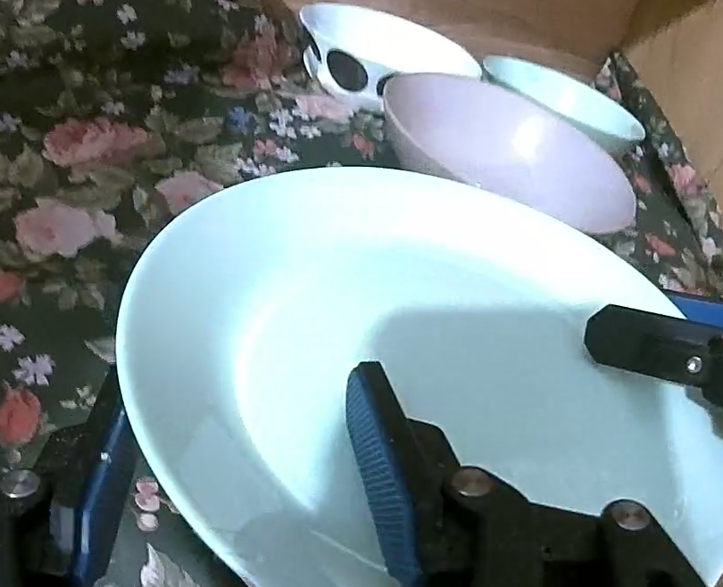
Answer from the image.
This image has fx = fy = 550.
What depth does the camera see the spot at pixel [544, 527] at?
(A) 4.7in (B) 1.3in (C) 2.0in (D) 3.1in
D
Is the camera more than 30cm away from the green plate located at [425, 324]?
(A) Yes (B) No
B
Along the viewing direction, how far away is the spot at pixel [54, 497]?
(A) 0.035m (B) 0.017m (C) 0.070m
C
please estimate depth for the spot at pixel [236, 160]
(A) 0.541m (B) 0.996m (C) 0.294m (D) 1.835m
C
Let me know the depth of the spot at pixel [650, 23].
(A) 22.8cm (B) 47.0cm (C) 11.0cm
B
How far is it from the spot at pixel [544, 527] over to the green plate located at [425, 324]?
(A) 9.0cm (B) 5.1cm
A
